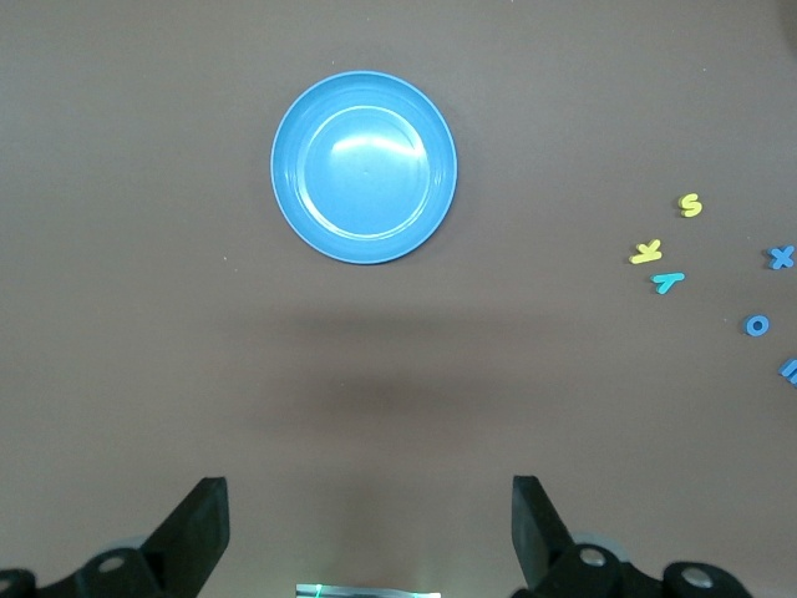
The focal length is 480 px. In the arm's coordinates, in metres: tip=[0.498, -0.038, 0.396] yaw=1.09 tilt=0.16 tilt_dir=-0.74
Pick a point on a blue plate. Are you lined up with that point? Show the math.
Blue plate: at (364, 155)
Going straight down, the gripper lands at: (407, 275)
Error right in the image ≈ -0.045 m
Error up in the image ≈ 0.133 m
Image right, in the arm's axes = (cos(yaw), sin(yaw)) = (cos(1.09), sin(1.09)) = (0.462, 0.887)
Image up, in the arm's axes = (-sin(yaw), cos(yaw)) = (-0.887, 0.462)
Move = error right × image right + error up × image up = -0.045 × (0.462, 0.887) + 0.133 × (-0.887, 0.462) = (-0.139, 0.022) m
New position = tip + move = (0.498, -0.038) + (-0.139, 0.022) = (0.359, -0.016) m
Distance to move = √((-0.139)² + 0.022²) = 0.141 m
Lined up (within 0.02 m)? 0.141 ≥ 0.02, so no
